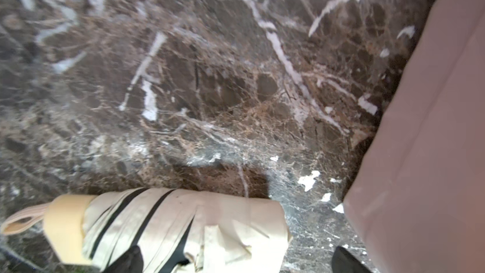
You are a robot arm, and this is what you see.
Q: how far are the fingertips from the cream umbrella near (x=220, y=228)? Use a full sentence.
The straight-line distance between the gripper tips and the cream umbrella near (x=220, y=228) is 2.5 centimetres.
